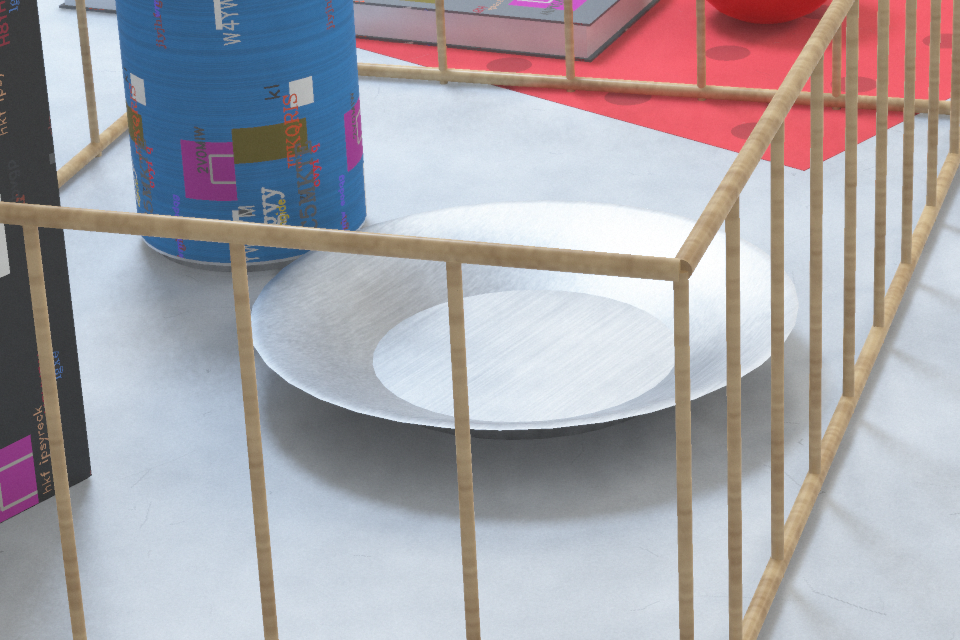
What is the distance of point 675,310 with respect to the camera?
57.7 centimetres

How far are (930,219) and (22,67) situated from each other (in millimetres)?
315

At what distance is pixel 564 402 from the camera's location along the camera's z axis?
2.593 feet

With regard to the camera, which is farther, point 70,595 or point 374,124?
point 374,124

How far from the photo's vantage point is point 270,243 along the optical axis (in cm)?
59.9

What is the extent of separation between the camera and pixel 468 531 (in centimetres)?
61.5

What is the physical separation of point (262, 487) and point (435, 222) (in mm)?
260

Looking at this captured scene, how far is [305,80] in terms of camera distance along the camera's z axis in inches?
34.24

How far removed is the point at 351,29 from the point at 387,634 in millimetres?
259

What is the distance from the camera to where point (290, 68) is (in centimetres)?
86.5

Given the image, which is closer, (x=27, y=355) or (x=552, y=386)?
(x=27, y=355)

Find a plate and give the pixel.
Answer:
(514, 321)

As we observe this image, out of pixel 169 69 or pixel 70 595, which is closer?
pixel 70 595

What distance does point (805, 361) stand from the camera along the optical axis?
0.82m

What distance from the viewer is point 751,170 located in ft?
2.04

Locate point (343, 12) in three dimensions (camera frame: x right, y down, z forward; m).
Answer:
(-0.042, -0.095, 0.877)

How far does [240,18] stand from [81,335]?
107 mm

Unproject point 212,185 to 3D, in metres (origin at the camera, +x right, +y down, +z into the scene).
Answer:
(-0.083, -0.042, 0.877)
